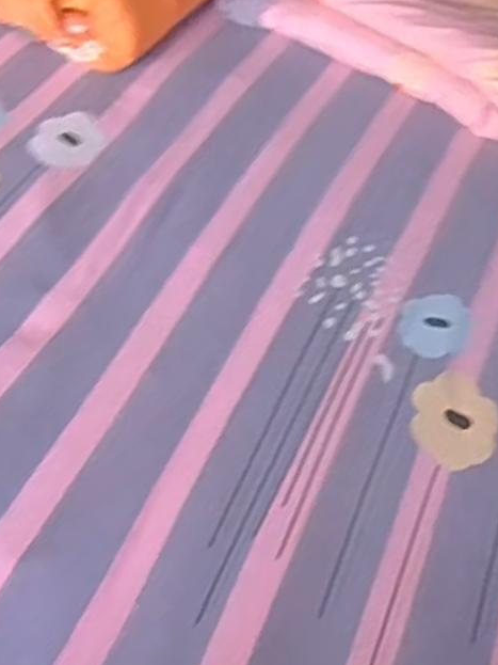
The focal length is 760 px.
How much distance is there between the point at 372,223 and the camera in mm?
819

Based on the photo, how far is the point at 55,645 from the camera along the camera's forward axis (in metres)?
0.60

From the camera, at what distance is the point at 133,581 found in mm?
611

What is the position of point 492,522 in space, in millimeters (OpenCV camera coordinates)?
(201, 155, 654)

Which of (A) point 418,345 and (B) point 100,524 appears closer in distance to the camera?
(B) point 100,524

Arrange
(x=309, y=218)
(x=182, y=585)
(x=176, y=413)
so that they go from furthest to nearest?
(x=309, y=218) → (x=176, y=413) → (x=182, y=585)

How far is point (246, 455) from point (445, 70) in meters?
0.54

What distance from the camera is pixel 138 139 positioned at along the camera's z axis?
0.86m

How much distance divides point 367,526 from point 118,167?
459 mm

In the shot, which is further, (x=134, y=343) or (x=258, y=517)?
(x=134, y=343)

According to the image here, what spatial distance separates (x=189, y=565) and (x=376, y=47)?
2.152 feet

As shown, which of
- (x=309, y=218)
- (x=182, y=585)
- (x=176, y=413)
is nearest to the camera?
(x=182, y=585)

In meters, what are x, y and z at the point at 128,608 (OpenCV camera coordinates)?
(-0.089, 0.202, 0.596)

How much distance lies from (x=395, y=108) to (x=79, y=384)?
0.51 metres

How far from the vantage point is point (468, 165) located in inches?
35.47

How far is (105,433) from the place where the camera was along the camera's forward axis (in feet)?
2.20

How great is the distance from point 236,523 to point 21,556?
0.544ft

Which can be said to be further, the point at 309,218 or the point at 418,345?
the point at 309,218

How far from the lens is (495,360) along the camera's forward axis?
73.1 cm

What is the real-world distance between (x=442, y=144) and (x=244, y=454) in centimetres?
46.3

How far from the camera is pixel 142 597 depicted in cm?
60.1

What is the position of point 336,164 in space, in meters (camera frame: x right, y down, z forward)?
(0.101, -0.193, 0.863)

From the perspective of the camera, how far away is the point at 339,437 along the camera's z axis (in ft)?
2.23
